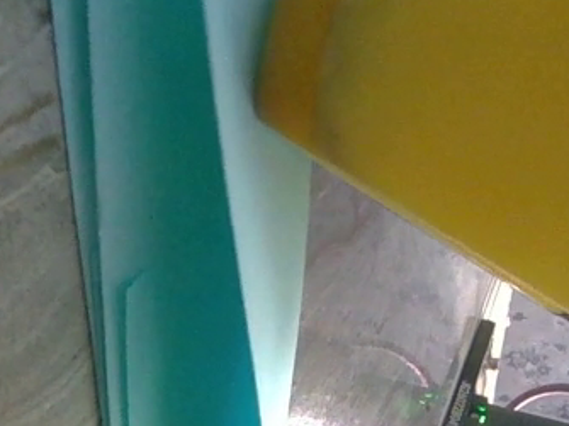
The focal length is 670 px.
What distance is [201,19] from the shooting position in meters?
0.06

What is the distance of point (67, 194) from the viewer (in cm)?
6.0

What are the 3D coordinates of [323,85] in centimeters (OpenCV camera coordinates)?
(0.3, -1.1, 5.9)

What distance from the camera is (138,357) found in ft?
0.23

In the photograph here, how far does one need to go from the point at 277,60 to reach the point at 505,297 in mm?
565

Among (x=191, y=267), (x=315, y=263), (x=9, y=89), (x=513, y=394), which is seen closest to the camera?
(x=9, y=89)

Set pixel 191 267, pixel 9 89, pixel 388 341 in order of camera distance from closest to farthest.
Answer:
1. pixel 9 89
2. pixel 191 267
3. pixel 388 341

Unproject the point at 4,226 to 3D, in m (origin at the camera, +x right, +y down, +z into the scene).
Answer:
(-0.023, 0.001, 0.054)

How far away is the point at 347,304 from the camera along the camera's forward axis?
0.15m

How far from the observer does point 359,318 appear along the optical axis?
0.16 meters

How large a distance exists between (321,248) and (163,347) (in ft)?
0.19

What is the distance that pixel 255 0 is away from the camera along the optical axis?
7.0cm

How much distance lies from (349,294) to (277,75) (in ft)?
0.30

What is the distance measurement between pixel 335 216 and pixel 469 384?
0.32 meters

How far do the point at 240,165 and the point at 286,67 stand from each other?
0.041 ft

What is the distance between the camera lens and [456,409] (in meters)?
0.39

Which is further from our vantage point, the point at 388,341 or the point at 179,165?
the point at 388,341

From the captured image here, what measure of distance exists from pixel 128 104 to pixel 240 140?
0.01m

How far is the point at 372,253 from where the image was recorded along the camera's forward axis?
0.537ft

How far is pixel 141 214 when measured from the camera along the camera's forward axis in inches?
2.63

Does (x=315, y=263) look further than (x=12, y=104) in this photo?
Yes

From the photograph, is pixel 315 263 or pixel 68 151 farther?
pixel 315 263

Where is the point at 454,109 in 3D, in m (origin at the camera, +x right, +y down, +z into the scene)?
(0.013, -0.008, 0.054)
